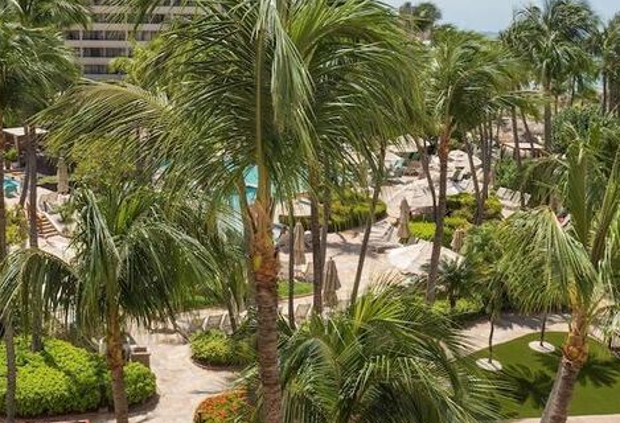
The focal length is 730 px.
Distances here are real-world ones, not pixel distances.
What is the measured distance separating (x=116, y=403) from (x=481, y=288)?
17.1 meters

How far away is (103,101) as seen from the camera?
6.95 m

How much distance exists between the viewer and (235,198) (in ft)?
24.1

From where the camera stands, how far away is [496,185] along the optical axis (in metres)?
44.9

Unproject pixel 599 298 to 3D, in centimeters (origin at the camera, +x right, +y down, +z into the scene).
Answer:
(300, 90, 793)

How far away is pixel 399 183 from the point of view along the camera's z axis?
4682cm

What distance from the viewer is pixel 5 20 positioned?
16.4m

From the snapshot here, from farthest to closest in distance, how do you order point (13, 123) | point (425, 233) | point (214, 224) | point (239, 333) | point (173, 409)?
point (425, 233) → point (173, 409) → point (13, 123) → point (239, 333) → point (214, 224)

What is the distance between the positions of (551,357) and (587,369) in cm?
112

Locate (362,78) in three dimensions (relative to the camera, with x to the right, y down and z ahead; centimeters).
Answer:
(45, -114, 632)

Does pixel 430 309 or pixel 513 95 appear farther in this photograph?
pixel 513 95

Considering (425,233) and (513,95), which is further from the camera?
(425,233)

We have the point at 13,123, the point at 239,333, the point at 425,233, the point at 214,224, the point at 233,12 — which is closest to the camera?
the point at 233,12

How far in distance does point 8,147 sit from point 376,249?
1229 inches

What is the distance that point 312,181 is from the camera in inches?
257

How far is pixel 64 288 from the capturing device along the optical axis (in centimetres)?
853

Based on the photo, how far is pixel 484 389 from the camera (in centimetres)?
811

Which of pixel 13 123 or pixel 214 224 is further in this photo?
pixel 13 123

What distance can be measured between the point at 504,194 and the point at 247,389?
126ft

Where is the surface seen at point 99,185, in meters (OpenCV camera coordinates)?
(-2.47, -0.30, 8.38)

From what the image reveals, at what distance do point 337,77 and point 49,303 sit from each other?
15.0 feet

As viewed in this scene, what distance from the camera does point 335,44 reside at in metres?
6.23

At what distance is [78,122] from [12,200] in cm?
3453
